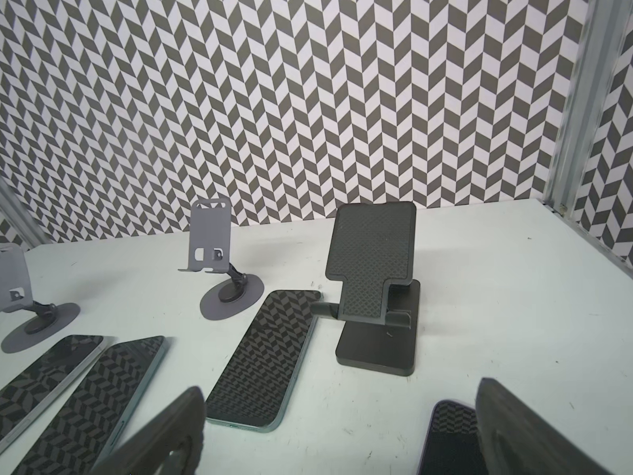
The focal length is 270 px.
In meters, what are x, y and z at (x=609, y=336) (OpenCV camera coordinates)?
(0.245, 0.077, 0.201)

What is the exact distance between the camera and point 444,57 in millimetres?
391

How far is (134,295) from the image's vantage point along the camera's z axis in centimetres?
41.4

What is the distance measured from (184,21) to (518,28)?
49.6cm

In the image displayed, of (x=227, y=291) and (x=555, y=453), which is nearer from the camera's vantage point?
(x=555, y=453)

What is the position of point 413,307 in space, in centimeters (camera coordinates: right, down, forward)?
(10.0, 6.8, 26.3)

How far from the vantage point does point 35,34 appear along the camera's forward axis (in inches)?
20.37

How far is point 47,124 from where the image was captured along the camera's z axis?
599 millimetres

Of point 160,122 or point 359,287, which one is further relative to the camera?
point 160,122

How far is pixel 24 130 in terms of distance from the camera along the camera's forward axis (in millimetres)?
619

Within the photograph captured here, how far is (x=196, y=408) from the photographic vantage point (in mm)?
83

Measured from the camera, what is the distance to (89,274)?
20.17 inches

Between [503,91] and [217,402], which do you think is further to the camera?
[503,91]

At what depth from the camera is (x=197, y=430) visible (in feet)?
0.272

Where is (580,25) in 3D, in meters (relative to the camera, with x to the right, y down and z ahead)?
(0.347, -0.263, 0.337)

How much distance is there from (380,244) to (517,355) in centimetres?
14.5

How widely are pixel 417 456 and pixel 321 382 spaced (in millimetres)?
88

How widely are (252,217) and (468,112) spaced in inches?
17.61

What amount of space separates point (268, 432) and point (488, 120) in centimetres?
49.1

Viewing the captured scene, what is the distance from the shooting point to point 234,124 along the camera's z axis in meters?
0.514

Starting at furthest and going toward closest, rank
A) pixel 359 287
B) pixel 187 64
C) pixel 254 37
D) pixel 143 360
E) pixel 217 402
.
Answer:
pixel 187 64 > pixel 254 37 > pixel 143 360 > pixel 217 402 > pixel 359 287

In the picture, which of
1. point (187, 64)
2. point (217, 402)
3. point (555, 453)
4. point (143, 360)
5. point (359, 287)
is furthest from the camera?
point (187, 64)

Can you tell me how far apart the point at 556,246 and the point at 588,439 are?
23.1 cm
